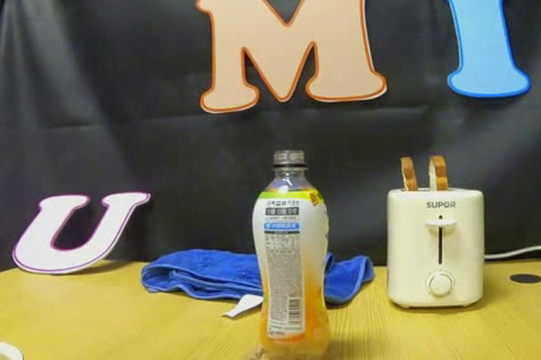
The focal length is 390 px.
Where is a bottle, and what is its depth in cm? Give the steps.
Position in the image: (289, 207)
Edges: (258, 259), (326, 258)
Size in pixels = √((326 − 258)² + (259 − 258)²) = 68 px
Actual size ≈ 5.5 cm
Depth = focal length × actual size / size in pixels = 390 × 5.5 / 68 = 31.5 cm
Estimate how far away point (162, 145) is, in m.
0.782
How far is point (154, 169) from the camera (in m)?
0.793
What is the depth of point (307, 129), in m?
0.732
